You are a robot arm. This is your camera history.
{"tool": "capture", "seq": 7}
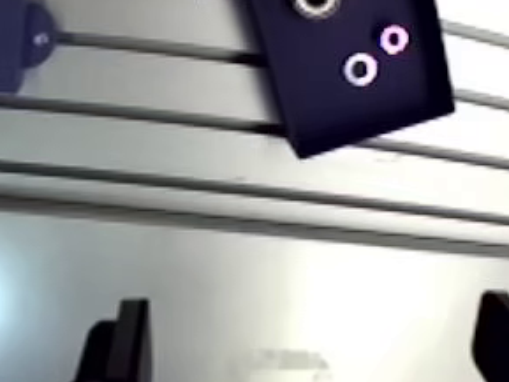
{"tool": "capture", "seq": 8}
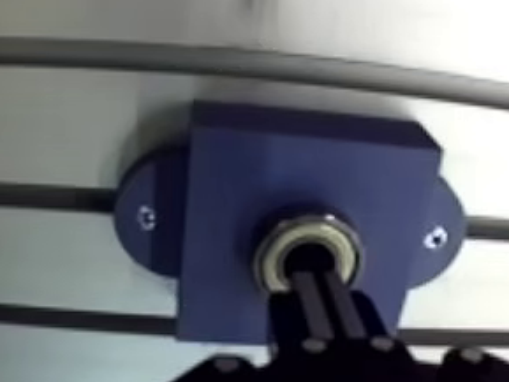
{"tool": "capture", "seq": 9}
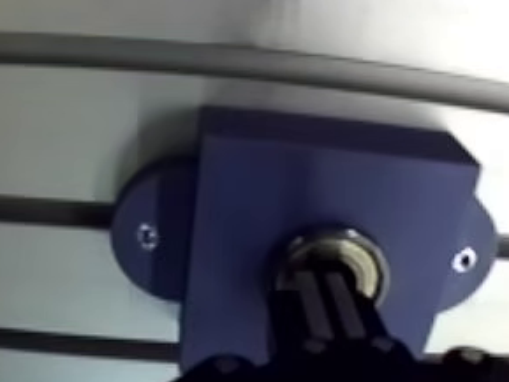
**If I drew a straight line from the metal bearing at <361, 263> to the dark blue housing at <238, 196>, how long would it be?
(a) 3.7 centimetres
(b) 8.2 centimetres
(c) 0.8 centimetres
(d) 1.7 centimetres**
(a)

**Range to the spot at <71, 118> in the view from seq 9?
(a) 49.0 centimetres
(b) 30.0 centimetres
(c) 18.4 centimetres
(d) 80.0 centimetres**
(c)

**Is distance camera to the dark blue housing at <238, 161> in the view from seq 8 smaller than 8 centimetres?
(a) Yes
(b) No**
(b)

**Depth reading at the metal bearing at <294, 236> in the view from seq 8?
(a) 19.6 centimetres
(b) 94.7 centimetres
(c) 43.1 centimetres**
(a)

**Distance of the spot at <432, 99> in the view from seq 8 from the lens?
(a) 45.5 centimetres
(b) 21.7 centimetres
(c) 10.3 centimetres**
(b)

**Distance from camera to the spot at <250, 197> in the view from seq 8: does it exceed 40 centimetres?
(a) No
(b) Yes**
(a)

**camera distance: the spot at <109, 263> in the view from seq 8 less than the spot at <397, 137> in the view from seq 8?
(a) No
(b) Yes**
(a)

